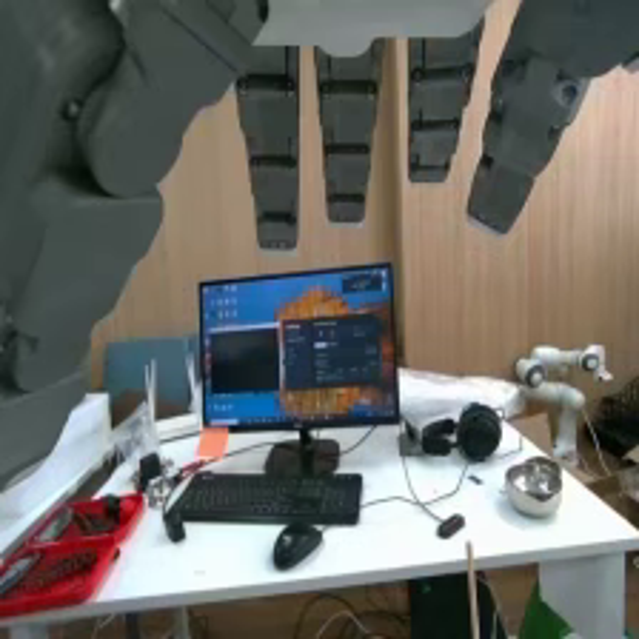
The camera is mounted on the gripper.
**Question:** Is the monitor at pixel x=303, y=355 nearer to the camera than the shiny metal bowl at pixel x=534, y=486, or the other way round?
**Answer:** the shiny metal bowl

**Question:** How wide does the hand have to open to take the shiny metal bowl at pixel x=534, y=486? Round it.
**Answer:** 11 centimeters

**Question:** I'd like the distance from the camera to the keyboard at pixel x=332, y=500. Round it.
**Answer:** 89 centimeters

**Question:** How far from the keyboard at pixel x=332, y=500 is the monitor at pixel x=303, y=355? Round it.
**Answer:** 31 centimeters

